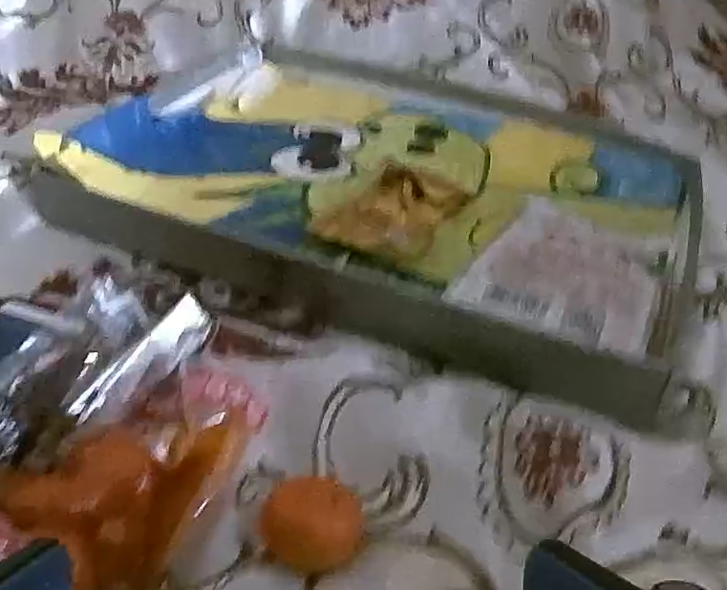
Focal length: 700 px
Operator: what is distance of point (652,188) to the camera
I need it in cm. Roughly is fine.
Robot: 46 centimetres from the camera.
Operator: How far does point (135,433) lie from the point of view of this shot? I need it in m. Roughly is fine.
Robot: 0.25 metres, roughly.
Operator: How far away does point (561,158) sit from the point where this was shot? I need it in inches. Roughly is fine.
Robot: Estimated at 19 inches.
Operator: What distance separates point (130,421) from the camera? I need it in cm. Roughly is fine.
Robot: Somewhere near 26 centimetres.
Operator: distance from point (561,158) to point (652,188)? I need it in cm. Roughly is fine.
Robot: 7 centimetres
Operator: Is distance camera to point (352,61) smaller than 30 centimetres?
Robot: no
